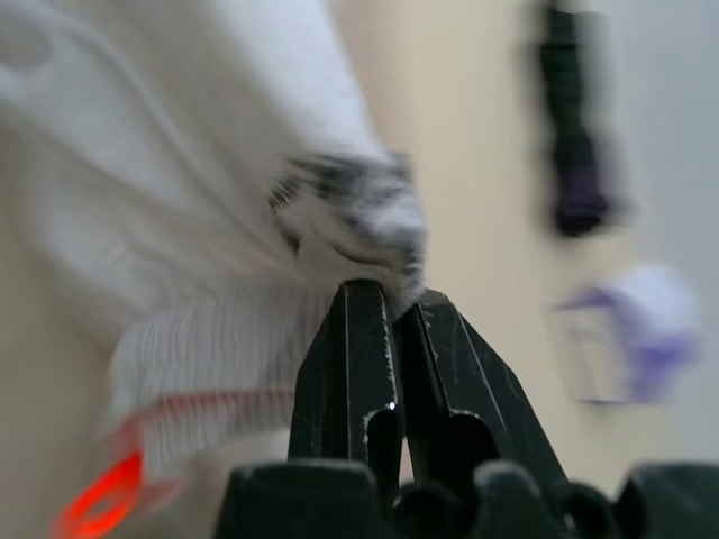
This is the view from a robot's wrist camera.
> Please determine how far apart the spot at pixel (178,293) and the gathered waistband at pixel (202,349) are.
2.0 cm
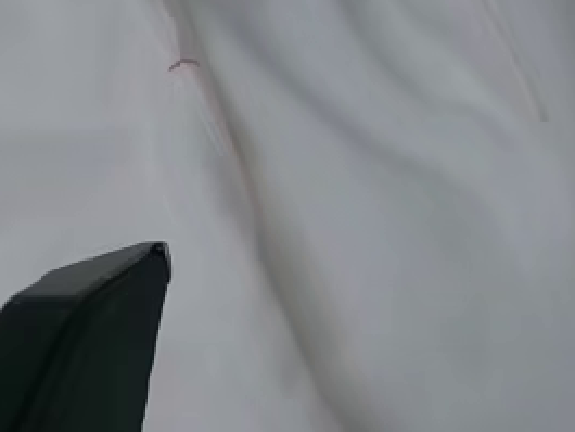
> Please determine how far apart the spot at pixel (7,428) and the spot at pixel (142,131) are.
16.8 cm
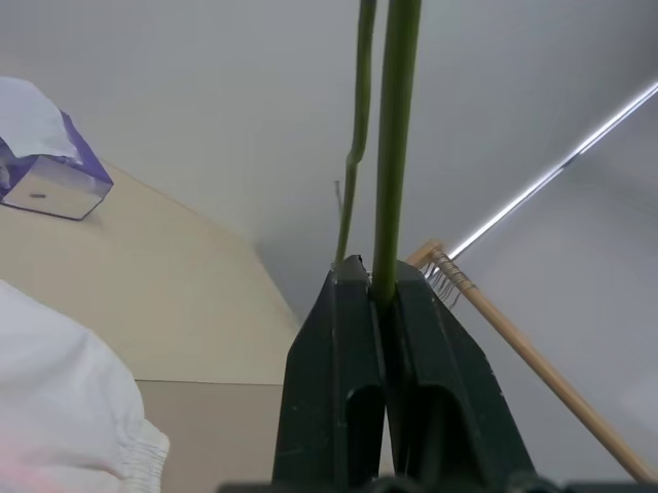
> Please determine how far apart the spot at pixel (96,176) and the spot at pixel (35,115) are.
7.6 cm
